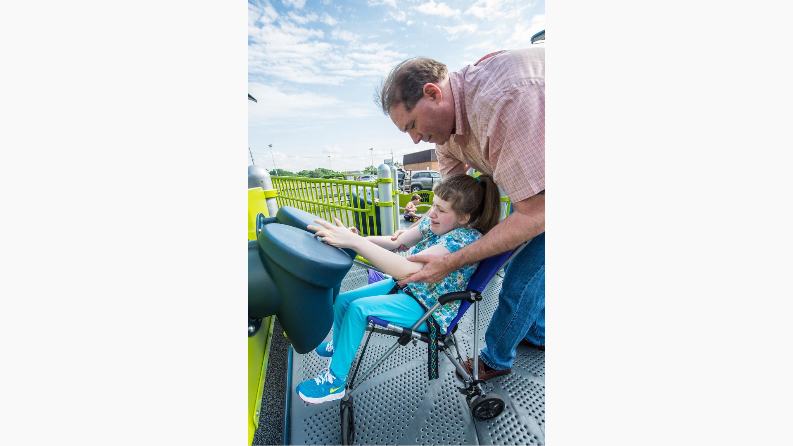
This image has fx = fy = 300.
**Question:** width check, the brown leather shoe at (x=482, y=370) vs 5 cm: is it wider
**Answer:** yes

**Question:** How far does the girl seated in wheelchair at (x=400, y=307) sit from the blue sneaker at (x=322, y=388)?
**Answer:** 42.4 cm

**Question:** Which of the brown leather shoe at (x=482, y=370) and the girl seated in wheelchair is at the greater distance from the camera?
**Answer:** I'd go with the brown leather shoe.

